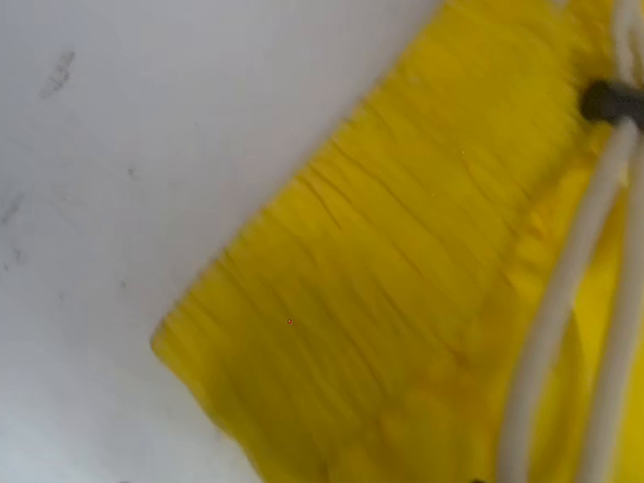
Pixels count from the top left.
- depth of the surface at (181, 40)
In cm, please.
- It's roughly 14.2cm from the lens.
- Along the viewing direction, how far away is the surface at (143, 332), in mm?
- I'd say 139mm.
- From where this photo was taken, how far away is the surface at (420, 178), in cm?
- Roughly 14.8cm.
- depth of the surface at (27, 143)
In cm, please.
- Approximately 13.5cm.
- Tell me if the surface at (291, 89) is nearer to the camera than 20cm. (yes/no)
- yes
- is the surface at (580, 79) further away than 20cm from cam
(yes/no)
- no
